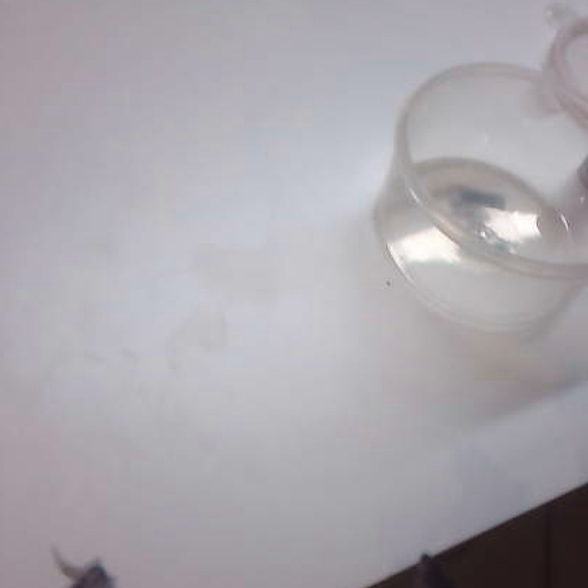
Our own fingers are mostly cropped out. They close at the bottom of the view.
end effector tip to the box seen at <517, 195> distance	41.6 centimetres.
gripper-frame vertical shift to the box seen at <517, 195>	Down 6.4 centimetres.
